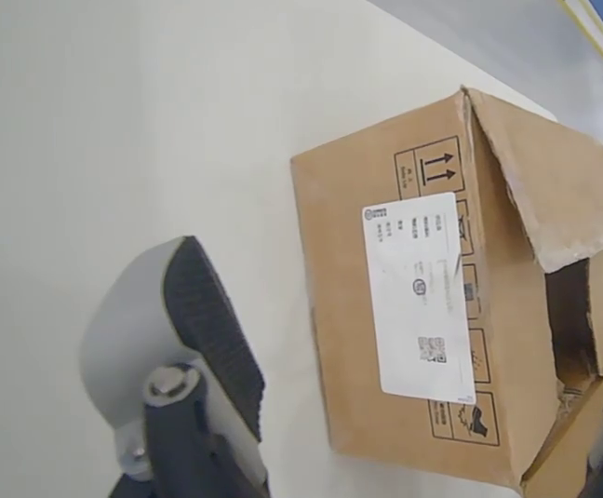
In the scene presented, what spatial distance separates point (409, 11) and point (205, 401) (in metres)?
1.779

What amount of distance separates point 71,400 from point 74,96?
6.43 inches

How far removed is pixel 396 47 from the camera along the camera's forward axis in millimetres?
472

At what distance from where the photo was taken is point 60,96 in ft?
0.895

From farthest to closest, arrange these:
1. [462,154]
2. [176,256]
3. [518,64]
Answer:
[518,64], [462,154], [176,256]

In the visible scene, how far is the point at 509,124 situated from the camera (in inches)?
10.67

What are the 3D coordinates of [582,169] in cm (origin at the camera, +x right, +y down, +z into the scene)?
(24.3, -7.1, 34.8)

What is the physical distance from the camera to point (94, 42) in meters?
0.286

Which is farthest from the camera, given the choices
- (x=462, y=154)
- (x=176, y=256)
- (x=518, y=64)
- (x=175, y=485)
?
(x=518, y=64)

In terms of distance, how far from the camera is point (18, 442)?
0.800 feet

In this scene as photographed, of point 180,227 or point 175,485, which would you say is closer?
point 175,485

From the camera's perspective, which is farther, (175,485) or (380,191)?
(380,191)

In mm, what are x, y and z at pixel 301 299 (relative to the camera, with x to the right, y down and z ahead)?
(1, 40, 362)

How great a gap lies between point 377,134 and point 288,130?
0.090 meters

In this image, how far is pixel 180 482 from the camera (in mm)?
80

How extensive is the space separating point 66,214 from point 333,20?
284 millimetres

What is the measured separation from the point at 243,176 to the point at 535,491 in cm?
28.4

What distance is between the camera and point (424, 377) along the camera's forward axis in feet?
0.950

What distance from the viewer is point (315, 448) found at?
35.1cm

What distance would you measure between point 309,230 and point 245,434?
27.3 cm

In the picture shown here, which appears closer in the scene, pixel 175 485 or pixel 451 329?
pixel 175 485

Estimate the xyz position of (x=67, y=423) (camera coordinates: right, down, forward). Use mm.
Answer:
(-118, 89, 257)

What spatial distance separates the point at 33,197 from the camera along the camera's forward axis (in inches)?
10.27
